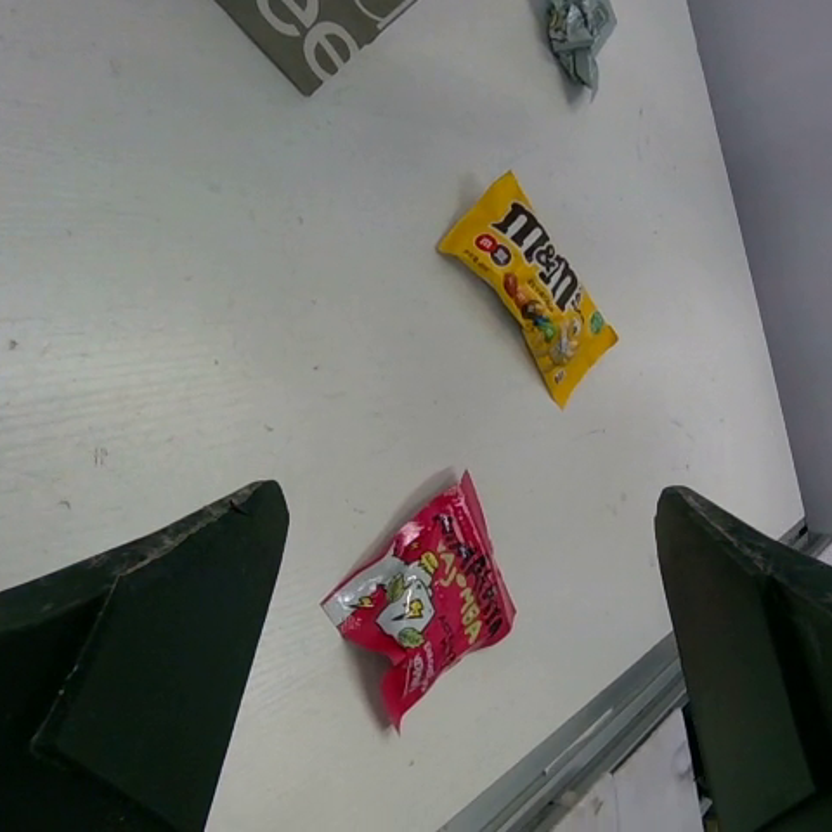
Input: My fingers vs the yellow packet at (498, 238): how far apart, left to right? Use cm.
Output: 0.7 centimetres right
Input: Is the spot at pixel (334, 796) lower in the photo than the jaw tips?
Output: yes
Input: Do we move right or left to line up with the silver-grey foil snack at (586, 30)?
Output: right
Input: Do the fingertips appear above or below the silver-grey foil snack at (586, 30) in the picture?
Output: below
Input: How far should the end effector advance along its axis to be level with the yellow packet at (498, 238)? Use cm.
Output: 23.6 centimetres
